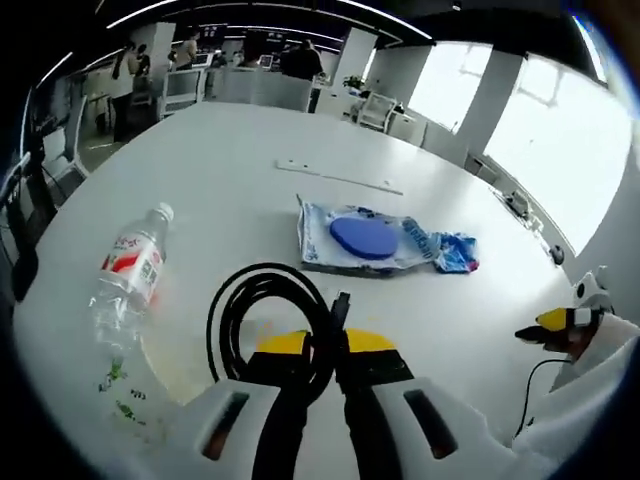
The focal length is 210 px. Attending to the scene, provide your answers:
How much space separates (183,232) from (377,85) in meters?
6.202

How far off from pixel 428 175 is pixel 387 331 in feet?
2.067

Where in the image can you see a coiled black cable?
(231, 301)

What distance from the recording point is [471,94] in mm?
2042

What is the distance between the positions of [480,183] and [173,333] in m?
1.478

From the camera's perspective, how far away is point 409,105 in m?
3.521

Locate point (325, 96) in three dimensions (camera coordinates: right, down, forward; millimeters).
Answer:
(-9, -1996, 2499)

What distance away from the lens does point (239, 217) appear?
26.8 centimetres

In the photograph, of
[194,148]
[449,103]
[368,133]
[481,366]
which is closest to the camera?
[481,366]

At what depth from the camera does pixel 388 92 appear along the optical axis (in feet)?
13.726

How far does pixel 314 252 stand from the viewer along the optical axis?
0.826 ft

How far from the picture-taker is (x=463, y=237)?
355 millimetres

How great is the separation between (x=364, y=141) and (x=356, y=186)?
383 millimetres

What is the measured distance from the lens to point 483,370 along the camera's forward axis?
18.9cm

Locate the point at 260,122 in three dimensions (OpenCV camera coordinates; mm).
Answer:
(-210, -371, 582)

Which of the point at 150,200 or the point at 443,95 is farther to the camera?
the point at 443,95

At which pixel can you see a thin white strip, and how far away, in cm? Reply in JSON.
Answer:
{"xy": [340, 178], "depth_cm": 42.7}

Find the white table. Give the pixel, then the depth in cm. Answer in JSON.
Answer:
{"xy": [230, 160], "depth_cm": 36.8}

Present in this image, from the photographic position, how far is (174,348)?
0.132 metres

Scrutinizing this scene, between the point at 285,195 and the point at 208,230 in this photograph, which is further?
the point at 285,195

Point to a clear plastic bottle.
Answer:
(130,275)
